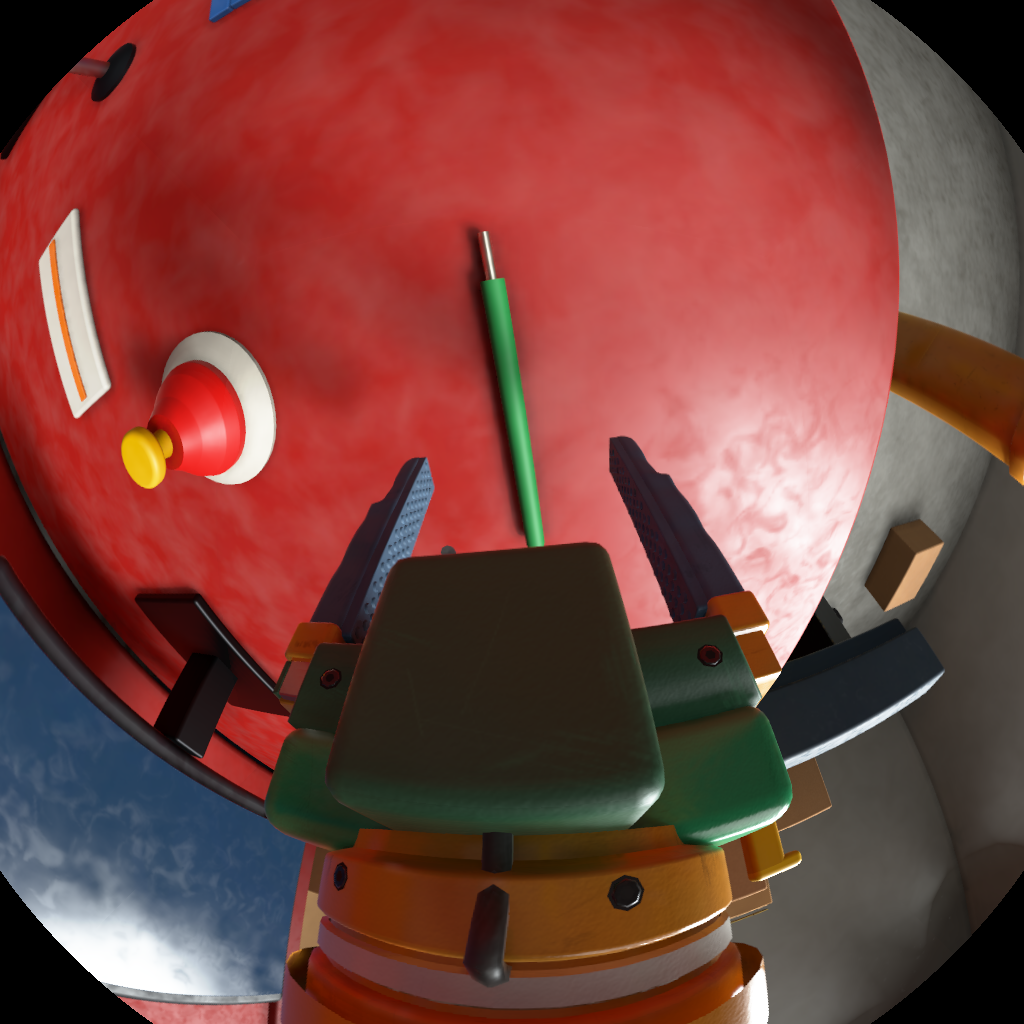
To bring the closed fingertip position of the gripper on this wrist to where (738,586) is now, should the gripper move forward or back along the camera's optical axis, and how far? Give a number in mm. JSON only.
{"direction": "back", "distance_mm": 89}

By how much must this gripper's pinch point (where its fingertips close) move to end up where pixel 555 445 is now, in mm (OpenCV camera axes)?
(22, -16, 46)

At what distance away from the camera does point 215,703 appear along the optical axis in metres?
0.312

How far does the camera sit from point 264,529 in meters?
0.248

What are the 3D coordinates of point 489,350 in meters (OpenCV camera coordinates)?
(-0.012, -0.084, 0.183)

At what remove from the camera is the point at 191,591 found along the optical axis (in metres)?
0.296

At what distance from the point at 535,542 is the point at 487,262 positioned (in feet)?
0.537

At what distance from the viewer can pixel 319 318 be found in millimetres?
169

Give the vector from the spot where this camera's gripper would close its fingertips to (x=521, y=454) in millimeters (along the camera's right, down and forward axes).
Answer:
(2, -9, 36)

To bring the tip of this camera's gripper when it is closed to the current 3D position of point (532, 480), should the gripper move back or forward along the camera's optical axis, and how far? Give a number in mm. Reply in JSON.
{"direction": "forward", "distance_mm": 47}

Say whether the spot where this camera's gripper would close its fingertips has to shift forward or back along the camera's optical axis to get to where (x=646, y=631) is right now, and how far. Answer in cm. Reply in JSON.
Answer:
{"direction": "back", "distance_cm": 10.6}

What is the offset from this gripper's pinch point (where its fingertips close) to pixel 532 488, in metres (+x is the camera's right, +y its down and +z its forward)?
(0.009, 0.009, 0.049)

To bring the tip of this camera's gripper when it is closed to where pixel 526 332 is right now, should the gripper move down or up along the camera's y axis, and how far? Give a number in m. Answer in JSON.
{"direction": "up", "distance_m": 0.070}

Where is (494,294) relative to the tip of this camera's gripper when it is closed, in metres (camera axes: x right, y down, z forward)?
(-0.011, -0.080, -0.011)

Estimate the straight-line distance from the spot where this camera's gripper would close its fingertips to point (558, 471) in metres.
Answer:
0.060

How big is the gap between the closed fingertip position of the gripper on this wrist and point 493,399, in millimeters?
51

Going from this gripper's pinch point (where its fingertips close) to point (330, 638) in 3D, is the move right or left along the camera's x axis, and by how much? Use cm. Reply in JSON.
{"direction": "left", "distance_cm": 4.6}

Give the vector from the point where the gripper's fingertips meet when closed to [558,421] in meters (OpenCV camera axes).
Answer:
(0.023, -0.028, 0.038)
